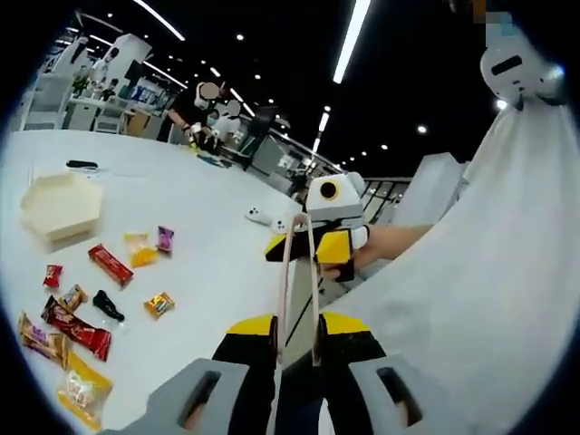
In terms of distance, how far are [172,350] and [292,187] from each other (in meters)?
5.261

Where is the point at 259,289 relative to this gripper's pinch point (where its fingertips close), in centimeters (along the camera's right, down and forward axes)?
(-6.7, 8.2, 25.0)

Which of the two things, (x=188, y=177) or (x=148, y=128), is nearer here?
(x=188, y=177)

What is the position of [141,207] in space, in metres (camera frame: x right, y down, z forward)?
(-0.360, -0.042, 0.351)

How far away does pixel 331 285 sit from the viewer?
234.4 centimetres

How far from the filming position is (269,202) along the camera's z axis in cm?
117.7

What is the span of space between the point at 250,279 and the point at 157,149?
96.5 cm

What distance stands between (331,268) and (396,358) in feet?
0.737

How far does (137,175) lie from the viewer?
0.453 m

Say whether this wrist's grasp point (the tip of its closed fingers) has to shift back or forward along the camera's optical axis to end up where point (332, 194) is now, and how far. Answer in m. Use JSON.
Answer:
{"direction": "forward", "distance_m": 0.130}

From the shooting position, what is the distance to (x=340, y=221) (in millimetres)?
258

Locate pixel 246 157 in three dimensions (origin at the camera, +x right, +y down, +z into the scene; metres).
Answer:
(-0.543, -0.787, 2.095)

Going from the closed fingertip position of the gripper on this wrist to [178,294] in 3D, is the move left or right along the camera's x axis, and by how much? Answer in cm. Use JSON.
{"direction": "left", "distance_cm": 17.1}

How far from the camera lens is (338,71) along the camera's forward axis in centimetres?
192.9

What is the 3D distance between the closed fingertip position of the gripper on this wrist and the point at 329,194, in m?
0.169

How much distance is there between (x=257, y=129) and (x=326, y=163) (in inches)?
160.75

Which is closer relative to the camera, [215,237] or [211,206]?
[215,237]

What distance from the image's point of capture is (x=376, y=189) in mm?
5309

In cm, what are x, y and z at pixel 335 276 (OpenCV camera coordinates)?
(6.3, 7.7, 27.5)

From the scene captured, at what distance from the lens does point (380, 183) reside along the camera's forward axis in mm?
5306

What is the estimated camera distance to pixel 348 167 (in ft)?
19.206

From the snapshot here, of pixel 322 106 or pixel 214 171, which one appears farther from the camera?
pixel 322 106

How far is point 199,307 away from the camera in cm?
24.3

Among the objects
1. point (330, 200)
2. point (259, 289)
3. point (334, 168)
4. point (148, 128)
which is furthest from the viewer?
point (334, 168)

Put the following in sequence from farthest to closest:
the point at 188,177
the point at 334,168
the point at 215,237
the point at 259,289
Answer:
1. the point at 334,168
2. the point at 188,177
3. the point at 215,237
4. the point at 259,289

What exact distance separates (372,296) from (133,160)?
0.852m

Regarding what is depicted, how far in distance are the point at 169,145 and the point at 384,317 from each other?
4.970 feet
